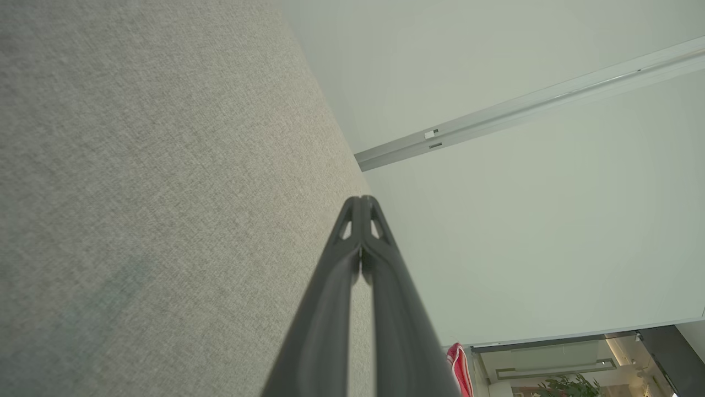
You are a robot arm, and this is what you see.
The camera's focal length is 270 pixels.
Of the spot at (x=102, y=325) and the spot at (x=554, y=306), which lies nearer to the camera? Between the spot at (x=102, y=325) and the spot at (x=554, y=306), the one that comes first in depth is the spot at (x=102, y=325).
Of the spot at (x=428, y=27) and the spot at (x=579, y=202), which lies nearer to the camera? Between the spot at (x=428, y=27) and the spot at (x=579, y=202), the one that comes first in depth is the spot at (x=428, y=27).
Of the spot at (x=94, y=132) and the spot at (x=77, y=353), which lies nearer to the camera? Between the spot at (x=94, y=132) and the spot at (x=77, y=353), the one that comes first in depth is the spot at (x=77, y=353).
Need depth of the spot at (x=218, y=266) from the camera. From where the picture was taken, the spot at (x=218, y=266) is about 16.3 cm away.
